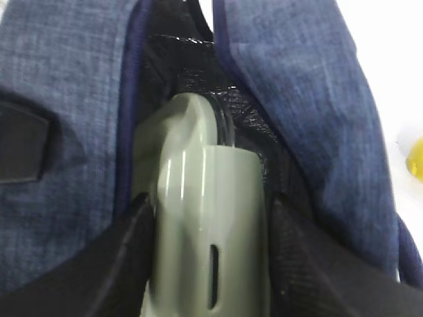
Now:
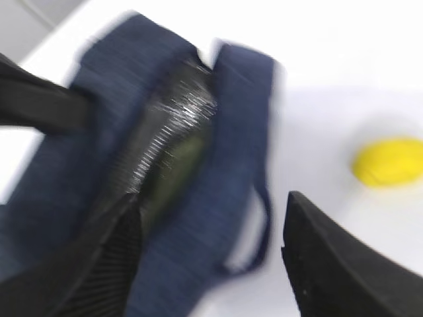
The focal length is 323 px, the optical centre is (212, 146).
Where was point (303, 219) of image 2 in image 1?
on the gripper
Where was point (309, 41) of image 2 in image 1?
out of view
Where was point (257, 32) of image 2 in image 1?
out of view
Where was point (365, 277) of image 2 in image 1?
on the gripper
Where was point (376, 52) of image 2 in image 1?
out of view
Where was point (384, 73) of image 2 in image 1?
out of view
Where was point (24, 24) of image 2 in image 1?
out of view
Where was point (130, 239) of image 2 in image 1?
on the gripper
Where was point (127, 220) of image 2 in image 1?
on the gripper
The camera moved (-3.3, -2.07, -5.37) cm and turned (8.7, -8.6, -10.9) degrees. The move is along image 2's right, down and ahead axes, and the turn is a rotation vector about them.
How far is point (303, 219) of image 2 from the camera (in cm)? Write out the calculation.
In image 1: it moves with the camera, so can't triangulate
Depth ≈ 9.7 cm
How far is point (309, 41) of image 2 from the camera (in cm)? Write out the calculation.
In image 1: out of view, so can't triangulate
Depth ≈ 56.5 cm
